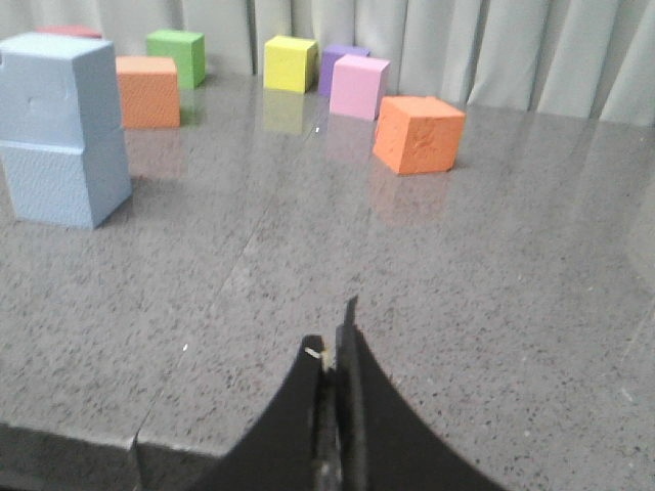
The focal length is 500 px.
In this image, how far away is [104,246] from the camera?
352 millimetres

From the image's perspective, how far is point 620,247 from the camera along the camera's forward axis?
0.415 metres

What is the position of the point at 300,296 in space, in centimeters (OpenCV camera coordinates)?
(-1.5, 4.0, 32.3)

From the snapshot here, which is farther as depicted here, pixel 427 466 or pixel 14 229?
pixel 14 229

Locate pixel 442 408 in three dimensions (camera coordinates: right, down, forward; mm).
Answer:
(60, 88, 255)

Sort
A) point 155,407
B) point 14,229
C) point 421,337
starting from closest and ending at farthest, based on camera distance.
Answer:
point 155,407, point 421,337, point 14,229

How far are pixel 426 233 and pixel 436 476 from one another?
0.350 metres

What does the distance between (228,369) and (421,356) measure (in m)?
0.107

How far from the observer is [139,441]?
0.746 feet

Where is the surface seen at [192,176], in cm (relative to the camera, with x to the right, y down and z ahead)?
(-11.9, -5.2, 45.8)

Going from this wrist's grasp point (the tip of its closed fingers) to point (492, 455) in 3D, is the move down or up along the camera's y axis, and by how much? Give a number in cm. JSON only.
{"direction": "down", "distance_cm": 7.0}

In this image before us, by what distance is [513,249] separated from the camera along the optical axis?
1.301 ft

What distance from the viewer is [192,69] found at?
0.675 m

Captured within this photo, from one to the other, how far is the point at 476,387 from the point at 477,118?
501mm

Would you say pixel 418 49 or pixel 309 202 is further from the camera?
pixel 418 49

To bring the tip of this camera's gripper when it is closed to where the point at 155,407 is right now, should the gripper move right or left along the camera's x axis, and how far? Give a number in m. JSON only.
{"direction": "left", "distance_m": 0.084}

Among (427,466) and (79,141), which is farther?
(79,141)

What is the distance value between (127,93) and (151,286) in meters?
0.287

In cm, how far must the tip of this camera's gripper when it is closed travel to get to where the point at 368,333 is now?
18.5

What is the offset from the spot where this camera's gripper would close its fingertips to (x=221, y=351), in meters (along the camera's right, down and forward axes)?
(-0.059, 0.032, 0.159)

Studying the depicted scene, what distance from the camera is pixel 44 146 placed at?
342 mm

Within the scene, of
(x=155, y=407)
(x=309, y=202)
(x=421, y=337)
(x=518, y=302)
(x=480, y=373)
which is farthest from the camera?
(x=309, y=202)

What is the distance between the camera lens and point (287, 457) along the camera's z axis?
0.068m

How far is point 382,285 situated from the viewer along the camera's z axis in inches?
13.39

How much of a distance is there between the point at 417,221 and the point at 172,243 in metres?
0.197

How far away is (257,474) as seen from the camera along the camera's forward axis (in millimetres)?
64

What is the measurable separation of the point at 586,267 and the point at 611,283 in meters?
0.022
